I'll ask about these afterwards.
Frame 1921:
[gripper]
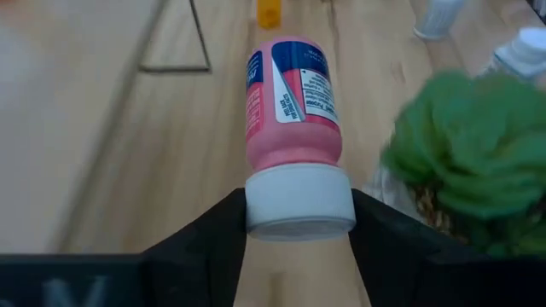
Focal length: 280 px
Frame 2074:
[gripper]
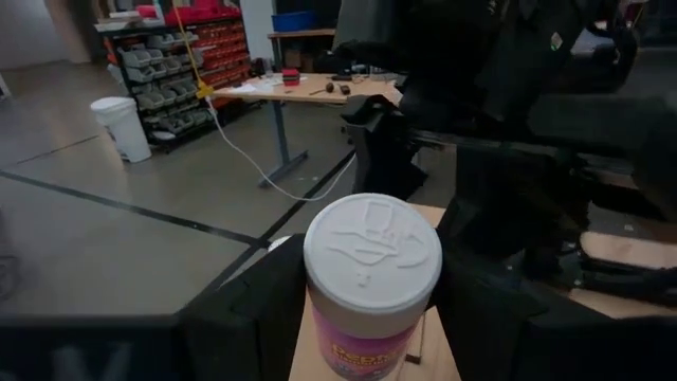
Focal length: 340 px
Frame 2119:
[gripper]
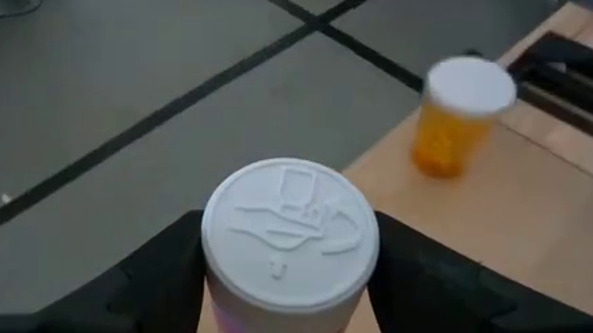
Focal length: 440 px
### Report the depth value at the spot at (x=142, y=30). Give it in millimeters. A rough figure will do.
1965

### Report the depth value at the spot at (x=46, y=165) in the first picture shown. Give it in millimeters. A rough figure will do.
155

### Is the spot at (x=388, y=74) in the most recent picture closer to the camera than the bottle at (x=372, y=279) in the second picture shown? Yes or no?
No.

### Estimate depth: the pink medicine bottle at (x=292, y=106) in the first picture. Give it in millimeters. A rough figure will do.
100

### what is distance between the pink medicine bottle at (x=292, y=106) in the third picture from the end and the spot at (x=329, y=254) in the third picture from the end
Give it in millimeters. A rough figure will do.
207

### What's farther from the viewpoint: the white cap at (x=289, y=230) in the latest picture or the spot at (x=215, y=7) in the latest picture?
spot at (x=215, y=7) in the latest picture

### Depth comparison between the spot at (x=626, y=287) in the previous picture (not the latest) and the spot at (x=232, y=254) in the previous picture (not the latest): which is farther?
spot at (x=232, y=254) in the previous picture (not the latest)

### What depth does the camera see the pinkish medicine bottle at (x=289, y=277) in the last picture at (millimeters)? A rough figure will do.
89

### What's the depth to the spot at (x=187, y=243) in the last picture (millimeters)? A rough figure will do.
84

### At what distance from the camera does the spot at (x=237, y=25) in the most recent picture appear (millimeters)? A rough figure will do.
1984

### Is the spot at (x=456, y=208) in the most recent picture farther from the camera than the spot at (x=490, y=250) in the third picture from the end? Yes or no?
Yes.

